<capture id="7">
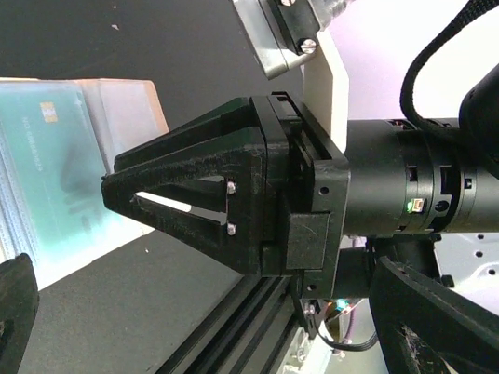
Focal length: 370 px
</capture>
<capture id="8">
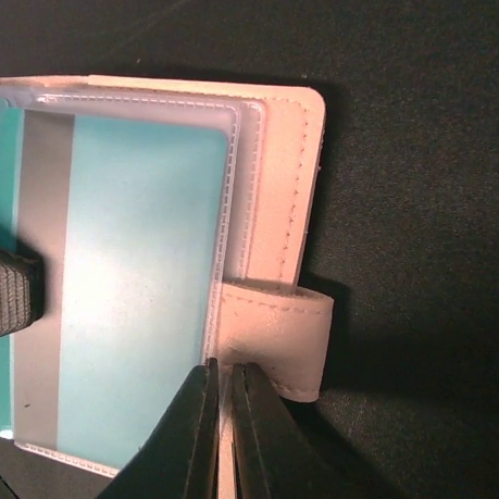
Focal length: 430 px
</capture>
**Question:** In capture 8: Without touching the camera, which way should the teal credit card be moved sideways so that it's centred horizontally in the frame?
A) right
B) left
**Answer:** A

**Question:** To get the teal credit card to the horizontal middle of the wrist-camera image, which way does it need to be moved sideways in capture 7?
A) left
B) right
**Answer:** B

